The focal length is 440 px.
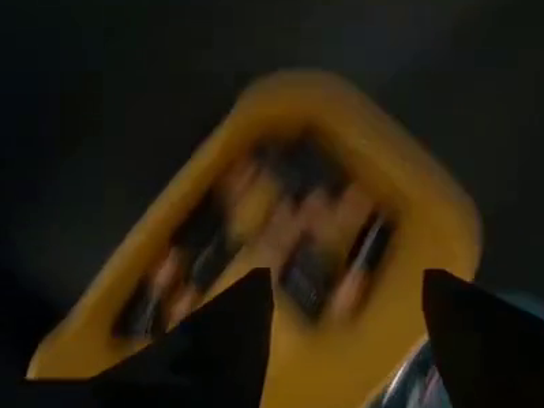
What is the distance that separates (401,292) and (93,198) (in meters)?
0.143

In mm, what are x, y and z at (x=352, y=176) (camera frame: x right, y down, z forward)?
(36, -12, 193)

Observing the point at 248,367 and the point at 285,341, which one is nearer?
the point at 248,367

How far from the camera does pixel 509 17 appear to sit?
20.6 centimetres

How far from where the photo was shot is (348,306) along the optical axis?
19.6 centimetres

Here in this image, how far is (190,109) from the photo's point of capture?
202 millimetres

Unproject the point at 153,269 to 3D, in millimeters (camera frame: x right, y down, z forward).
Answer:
(-52, 29, 198)

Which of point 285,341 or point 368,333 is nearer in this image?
point 368,333

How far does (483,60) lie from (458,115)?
0.093 feet

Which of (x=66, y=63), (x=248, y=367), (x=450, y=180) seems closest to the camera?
(x=248, y=367)

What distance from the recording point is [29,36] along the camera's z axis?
19.0cm

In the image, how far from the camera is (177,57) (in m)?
0.197

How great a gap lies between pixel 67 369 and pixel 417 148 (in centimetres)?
18.3

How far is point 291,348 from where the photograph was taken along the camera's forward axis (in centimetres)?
20.7

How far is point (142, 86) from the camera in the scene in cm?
19.8

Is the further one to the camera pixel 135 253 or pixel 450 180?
pixel 450 180

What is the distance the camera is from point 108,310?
0.189 metres

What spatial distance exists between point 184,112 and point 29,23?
0.070m

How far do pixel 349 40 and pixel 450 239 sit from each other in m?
0.101

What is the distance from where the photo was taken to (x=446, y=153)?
217 millimetres

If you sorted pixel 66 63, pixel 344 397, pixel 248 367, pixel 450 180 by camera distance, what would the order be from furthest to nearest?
pixel 450 180 → pixel 66 63 → pixel 344 397 → pixel 248 367

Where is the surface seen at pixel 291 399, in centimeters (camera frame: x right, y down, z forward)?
(0.9, 8.6, 19.2)

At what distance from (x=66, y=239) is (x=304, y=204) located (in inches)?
4.38
